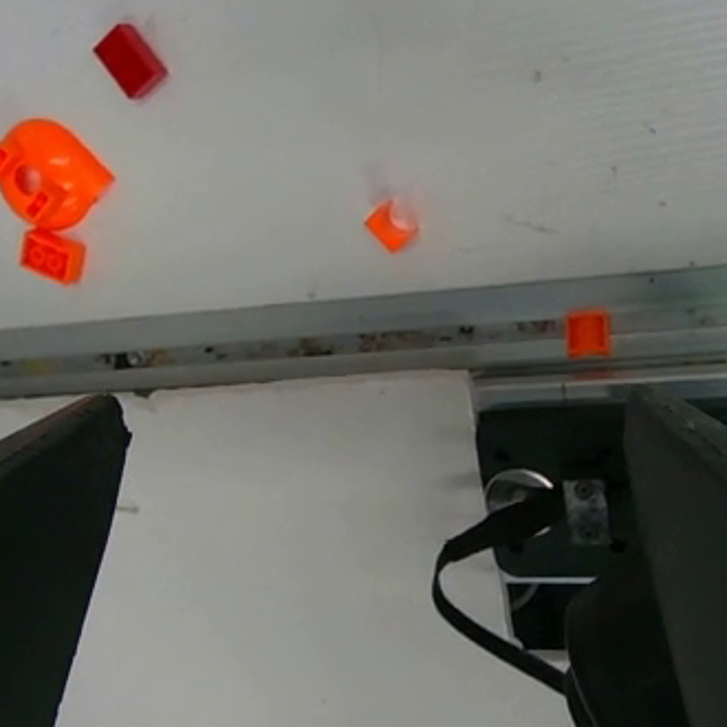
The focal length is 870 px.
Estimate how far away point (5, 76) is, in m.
0.354
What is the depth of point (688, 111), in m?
0.291
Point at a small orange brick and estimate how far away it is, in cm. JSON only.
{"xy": [53, 256], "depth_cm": 36.3}
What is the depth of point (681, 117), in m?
0.292
